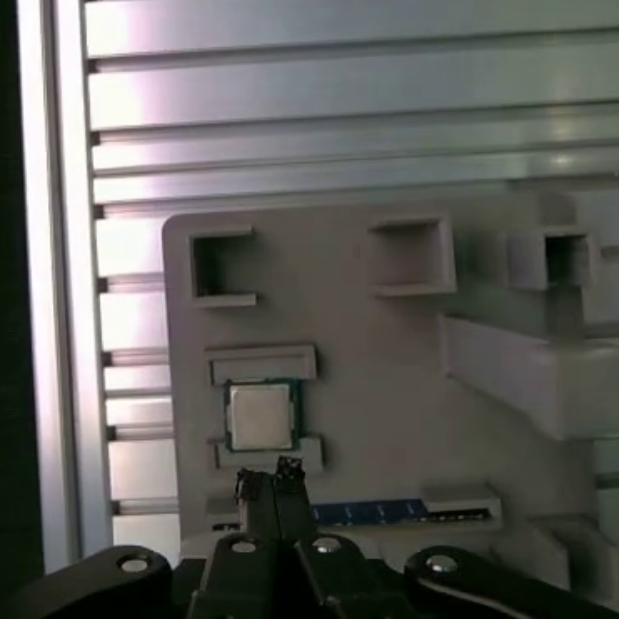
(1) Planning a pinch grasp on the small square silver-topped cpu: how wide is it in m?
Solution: 0.034 meters
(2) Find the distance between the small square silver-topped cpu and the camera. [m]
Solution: 0.332 meters
